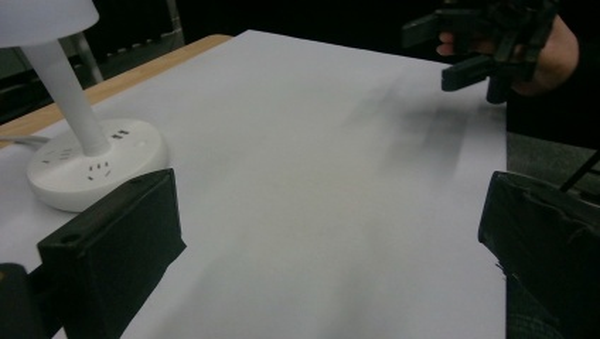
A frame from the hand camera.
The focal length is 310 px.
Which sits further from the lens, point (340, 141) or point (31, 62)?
point (340, 141)
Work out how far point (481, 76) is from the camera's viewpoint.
0.279 metres
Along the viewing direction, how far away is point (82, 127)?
0.265 metres
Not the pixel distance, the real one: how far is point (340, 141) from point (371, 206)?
0.101 metres
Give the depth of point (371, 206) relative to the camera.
0.280 metres
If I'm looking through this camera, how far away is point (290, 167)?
0.320 metres
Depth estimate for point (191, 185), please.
0.298 metres
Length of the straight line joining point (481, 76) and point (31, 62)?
0.368 metres
